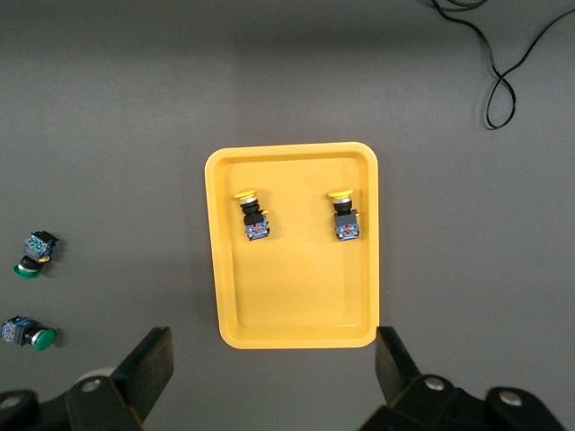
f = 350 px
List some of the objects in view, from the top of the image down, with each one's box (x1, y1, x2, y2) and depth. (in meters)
1. yellow plastic tray: [205, 143, 379, 348]; 0.591 m
2. small toy robot: [234, 189, 270, 241]; 0.545 m
3. small toy robot: [328, 189, 359, 242]; 0.537 m
4. small toy robot: [13, 231, 59, 279]; 0.585 m
5. small toy robot: [1, 316, 56, 351]; 0.614 m

